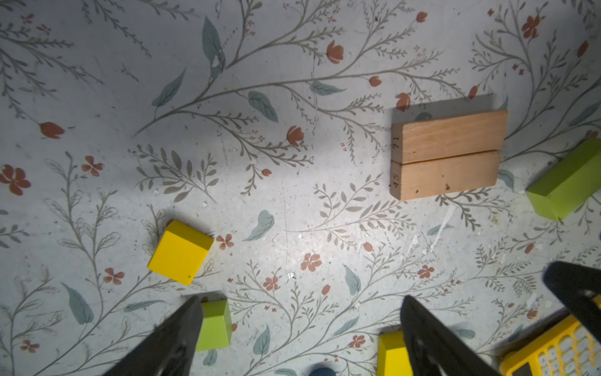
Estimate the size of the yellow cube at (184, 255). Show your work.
True size ≈ 2.9 cm
Edges: (159, 243), (201, 263)
Size in the image = sqrt((201 - 159)^2 + (263 - 243)^2) = 47 px
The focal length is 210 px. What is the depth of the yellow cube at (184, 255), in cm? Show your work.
Depth = focal length * true size / size in the image = 210 * 2.9 / 47 = 13.0 cm
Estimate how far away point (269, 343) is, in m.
0.189
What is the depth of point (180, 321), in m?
0.078
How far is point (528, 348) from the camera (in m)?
0.216
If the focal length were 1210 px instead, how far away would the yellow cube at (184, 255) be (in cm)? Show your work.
Depth = focal length * true size / size in the image = 1210 * 2.9 / 47 = 74.7 cm
